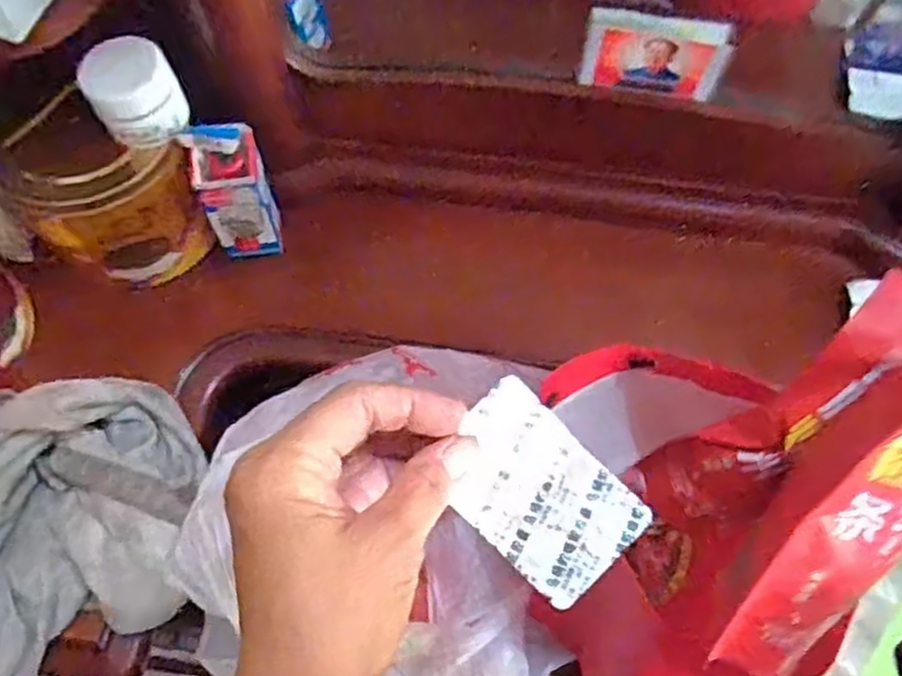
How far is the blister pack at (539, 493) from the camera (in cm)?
32.9
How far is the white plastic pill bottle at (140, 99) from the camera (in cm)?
50.0
